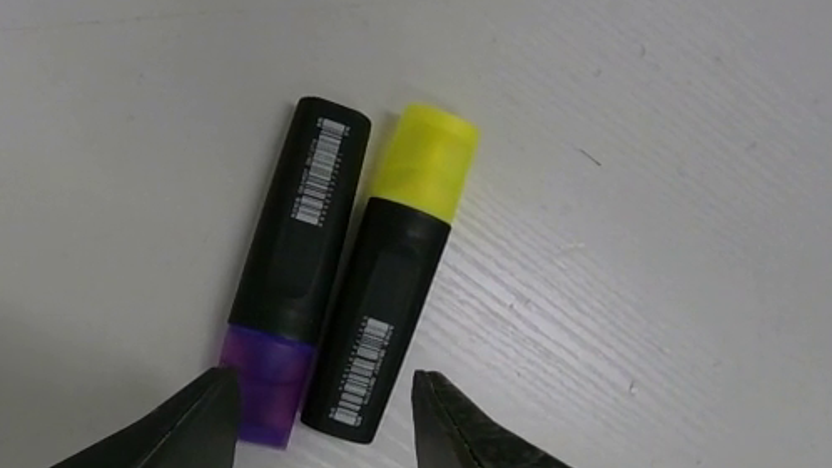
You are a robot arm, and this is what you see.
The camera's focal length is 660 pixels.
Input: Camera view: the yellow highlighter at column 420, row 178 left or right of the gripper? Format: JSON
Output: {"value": "right"}
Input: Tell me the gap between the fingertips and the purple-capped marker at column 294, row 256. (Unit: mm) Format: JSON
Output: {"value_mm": 54}
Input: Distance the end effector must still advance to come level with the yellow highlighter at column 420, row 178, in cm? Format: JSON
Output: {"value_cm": 7.6}
